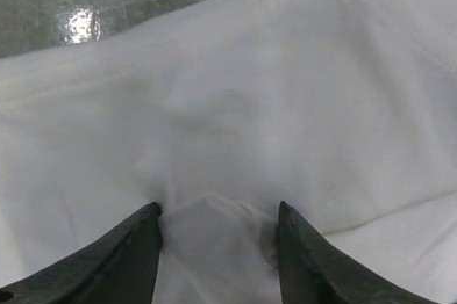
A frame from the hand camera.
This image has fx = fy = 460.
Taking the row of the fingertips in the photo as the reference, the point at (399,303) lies below it.
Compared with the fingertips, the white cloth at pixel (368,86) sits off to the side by 4.7 cm to the right.
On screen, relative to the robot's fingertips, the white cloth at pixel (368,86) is higher.
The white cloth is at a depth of 14.2 cm.
